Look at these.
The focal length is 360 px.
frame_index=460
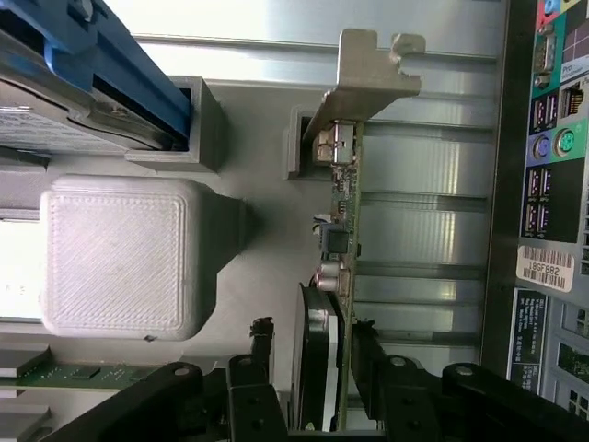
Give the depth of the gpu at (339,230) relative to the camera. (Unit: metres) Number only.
0.133

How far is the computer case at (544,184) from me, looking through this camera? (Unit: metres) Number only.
0.175

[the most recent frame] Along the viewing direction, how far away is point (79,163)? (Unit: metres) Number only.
0.194

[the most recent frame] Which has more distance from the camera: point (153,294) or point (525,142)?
point (525,142)

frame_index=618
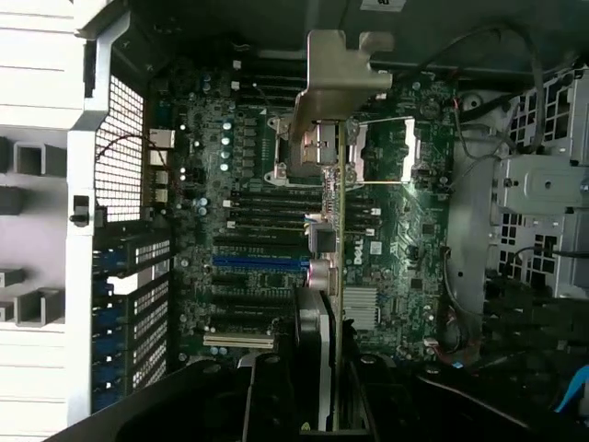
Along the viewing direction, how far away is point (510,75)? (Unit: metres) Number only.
0.373

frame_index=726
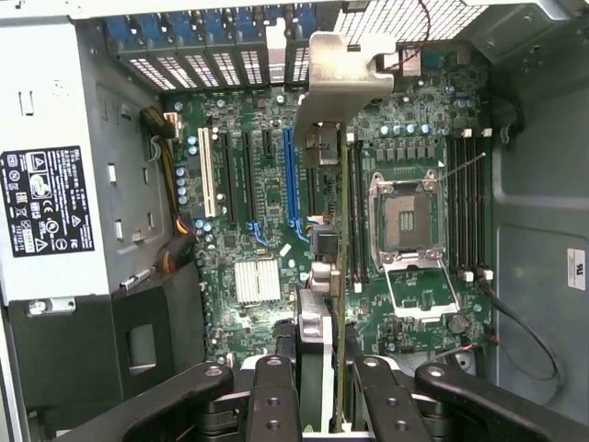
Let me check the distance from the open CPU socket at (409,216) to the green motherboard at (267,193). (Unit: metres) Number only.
0.147

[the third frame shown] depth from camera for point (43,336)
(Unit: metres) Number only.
0.227

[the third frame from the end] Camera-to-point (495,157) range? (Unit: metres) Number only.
0.190

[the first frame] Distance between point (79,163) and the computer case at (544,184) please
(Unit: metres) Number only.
0.240

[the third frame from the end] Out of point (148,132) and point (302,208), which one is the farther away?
point (302,208)

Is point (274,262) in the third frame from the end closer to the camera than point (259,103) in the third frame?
yes

